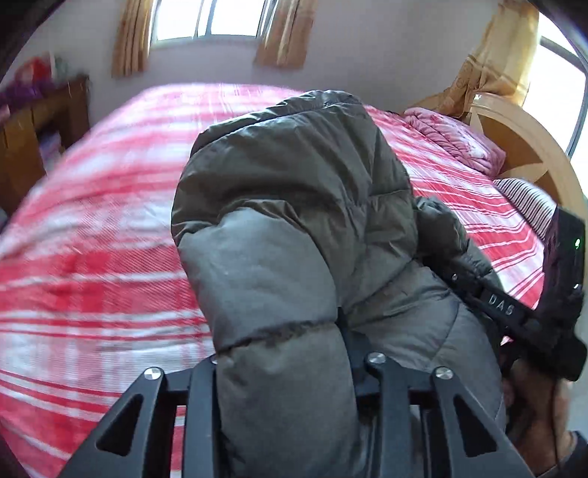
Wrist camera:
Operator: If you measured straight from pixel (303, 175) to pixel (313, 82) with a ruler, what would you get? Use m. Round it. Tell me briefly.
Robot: ~2.10 metres
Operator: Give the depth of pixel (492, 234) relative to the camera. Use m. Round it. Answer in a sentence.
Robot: The camera is 0.38 metres from pixel (492, 234).
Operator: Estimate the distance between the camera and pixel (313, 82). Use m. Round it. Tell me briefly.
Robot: 1.70 metres or so.
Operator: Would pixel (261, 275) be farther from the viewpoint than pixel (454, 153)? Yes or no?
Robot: no
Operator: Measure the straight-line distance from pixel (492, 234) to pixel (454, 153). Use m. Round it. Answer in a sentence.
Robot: My estimate is 0.71 metres.
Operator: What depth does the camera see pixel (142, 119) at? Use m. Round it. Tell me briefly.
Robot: 0.47 metres.
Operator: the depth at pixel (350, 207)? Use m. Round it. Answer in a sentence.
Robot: It's about 0.13 metres away.
